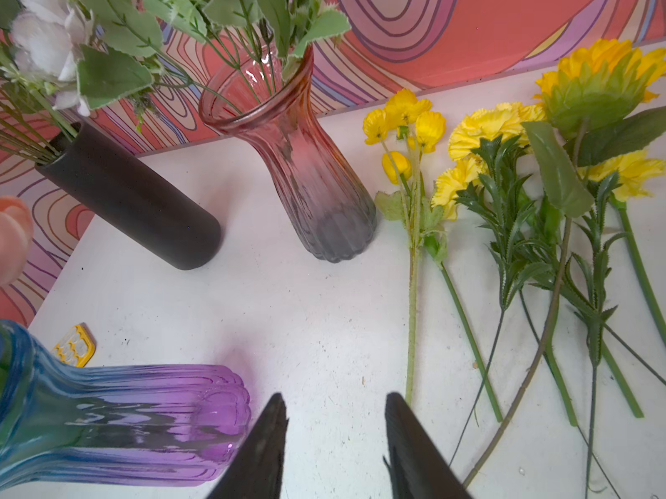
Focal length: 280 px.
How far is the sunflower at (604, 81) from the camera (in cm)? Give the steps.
True size ≈ 6.4 cm
Edge pixels: (588, 48), (623, 118)
Size in the image = √((623 − 588)² + (118 − 48)²) = 78 px
Distance = focal length × true size ÷ size in the image = 280 × 6.4 ÷ 78 = 23.0 cm
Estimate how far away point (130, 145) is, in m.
0.750
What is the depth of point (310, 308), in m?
0.354
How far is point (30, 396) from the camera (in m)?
0.152
